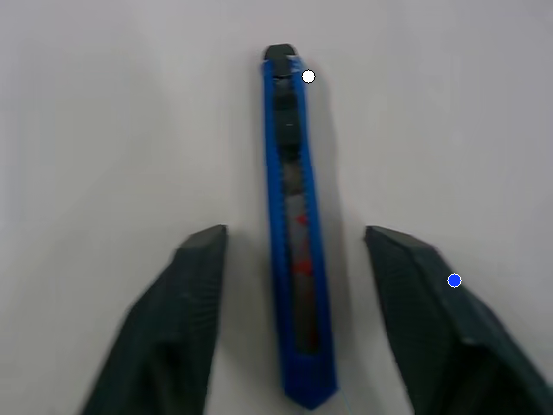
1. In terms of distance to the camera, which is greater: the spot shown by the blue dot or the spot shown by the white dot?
The spot shown by the white dot.
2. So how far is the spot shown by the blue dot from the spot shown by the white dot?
81 mm.
